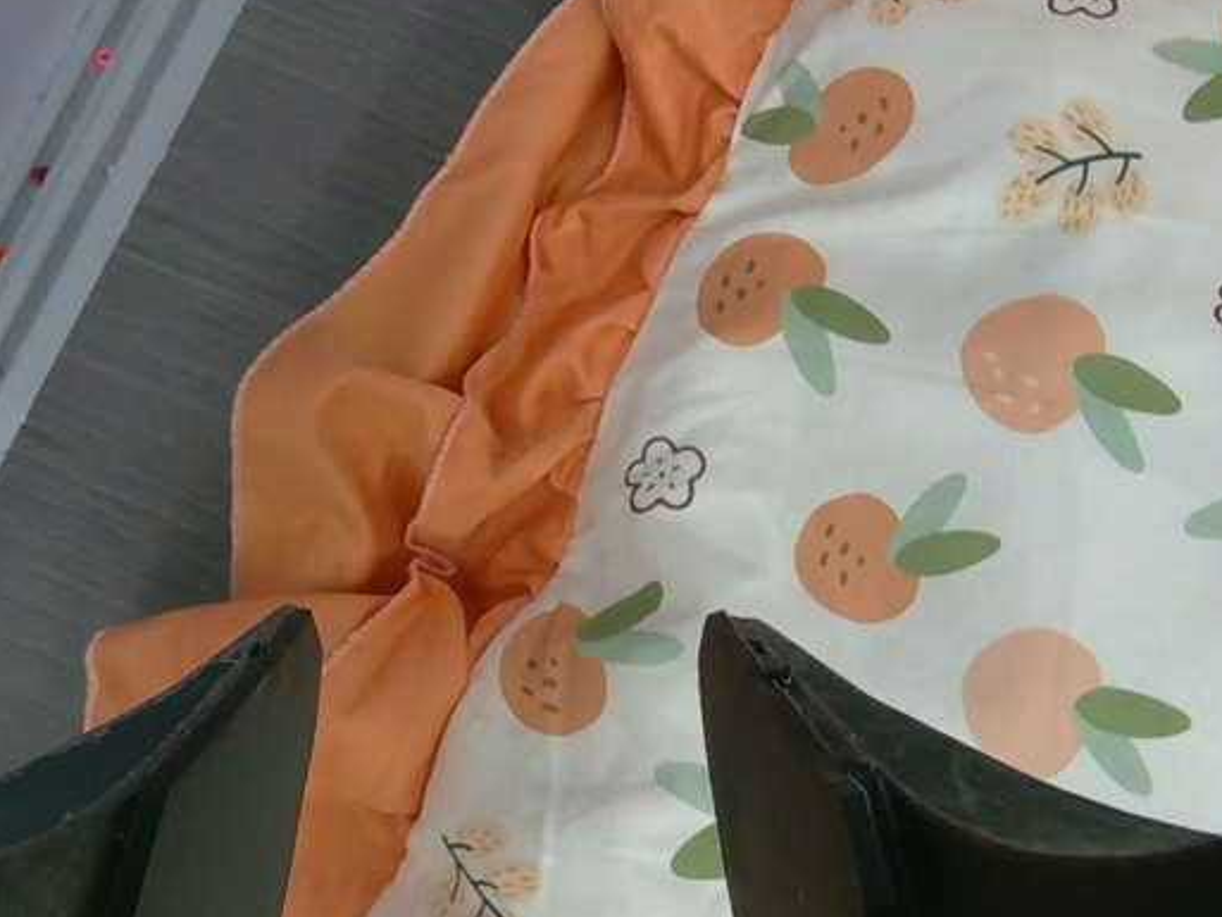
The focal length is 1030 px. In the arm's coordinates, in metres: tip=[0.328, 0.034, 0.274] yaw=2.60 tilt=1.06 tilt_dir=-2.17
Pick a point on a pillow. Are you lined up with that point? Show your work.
Pillow: pixel (1080, 420)
Spot straight below the gripper: (479, 664)
Offset right in the picture ≈ 0.150 m
Offset up in the picture ≈ 0.060 m
Picture right, in the arm's axes = (cos(yaw), sin(yaw)) = (cos(2.60), sin(2.60)) = (-0.857, 0.516)
Picture up, in the arm's axes = (-sin(yaw), cos(yaw)) = (-0.516, -0.857)
Move = offset right · picture right + offset up · picture up = 0.150 · (-0.857, 0.516) + 0.060 · (-0.516, -0.857) = (-0.160, 0.026) m
New position = tip + move = (0.328, 0.034) + (-0.160, 0.026) = (0.168, 0.060) m
Distance to move = √((-0.160)² + 0.026²) = 0.162 m
Lined up (within 0.02 m)? 0.162 ≥ 0.02, so no
